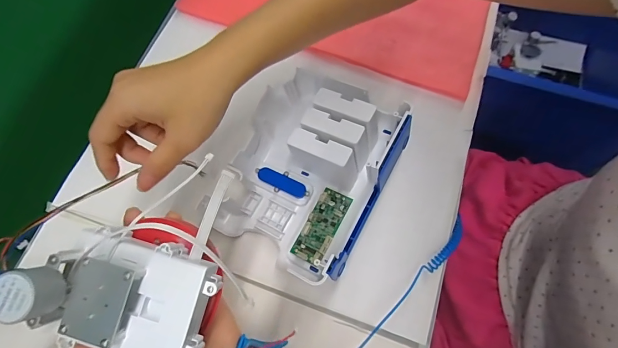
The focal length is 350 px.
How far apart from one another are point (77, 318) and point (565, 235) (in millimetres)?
366

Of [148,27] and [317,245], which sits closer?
[317,245]

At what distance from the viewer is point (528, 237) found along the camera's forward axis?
379 millimetres

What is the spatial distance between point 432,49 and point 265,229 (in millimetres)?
281

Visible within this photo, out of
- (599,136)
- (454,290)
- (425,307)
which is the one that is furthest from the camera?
(599,136)

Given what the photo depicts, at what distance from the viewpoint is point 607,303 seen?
232mm

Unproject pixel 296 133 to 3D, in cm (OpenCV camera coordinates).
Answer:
(-1.1, -3.6, 30.8)

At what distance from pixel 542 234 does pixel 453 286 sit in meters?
0.125

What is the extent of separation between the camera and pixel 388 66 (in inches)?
15.51

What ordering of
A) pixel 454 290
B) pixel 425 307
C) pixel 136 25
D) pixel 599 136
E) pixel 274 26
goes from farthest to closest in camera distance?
pixel 136 25 > pixel 599 136 > pixel 454 290 > pixel 425 307 > pixel 274 26

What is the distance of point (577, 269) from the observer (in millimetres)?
269

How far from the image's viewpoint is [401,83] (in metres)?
0.389

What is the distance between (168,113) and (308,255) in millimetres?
171

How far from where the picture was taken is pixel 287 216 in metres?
0.334

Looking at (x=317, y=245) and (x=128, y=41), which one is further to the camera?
(x=128, y=41)

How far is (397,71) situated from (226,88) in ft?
0.750

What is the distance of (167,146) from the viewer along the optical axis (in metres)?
0.238

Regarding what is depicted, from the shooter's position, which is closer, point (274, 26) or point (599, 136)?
point (274, 26)

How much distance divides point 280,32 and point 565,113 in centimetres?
66.7

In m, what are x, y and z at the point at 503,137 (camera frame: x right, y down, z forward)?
(0.421, -0.080, 0.744)

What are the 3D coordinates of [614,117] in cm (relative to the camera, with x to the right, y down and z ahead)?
(55.8, -10.3, 62.6)

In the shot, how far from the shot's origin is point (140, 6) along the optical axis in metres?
1.728

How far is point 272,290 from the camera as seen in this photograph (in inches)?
12.67
